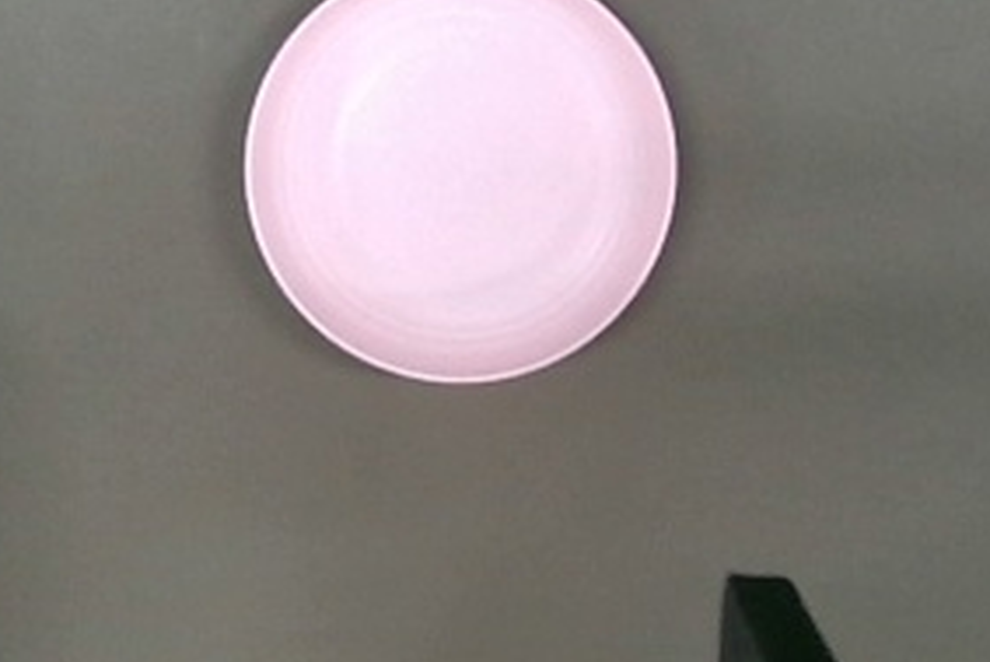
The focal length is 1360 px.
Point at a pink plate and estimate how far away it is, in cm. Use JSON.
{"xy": [460, 131], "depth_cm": 65.0}
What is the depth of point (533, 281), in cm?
65.4
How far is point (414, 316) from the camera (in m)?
0.655
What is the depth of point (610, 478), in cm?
67.6
